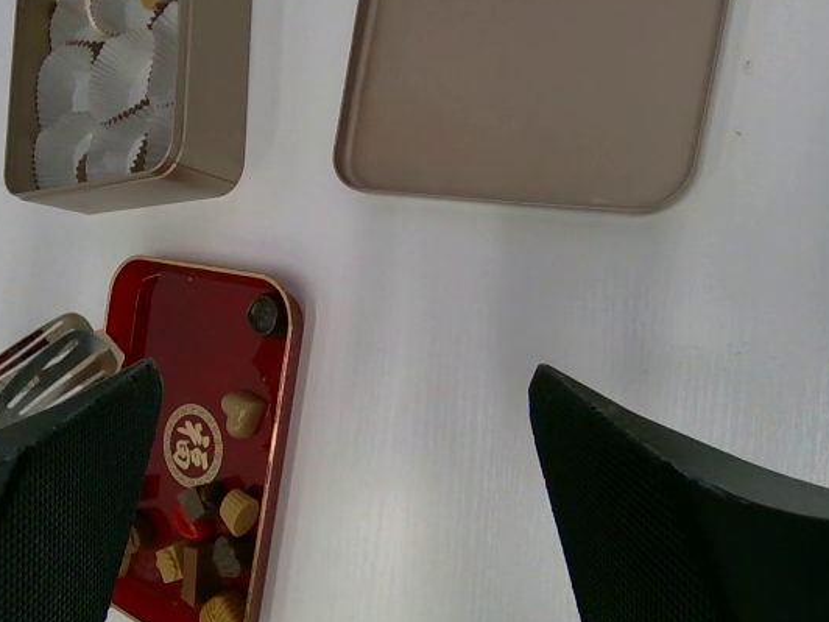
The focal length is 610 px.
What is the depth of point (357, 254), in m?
0.35
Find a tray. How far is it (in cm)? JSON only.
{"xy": [176, 315], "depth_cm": 42.3}
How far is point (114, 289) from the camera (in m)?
0.43
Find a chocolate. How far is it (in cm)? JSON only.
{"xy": [201, 583], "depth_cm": 37.0}
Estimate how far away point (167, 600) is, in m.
0.40
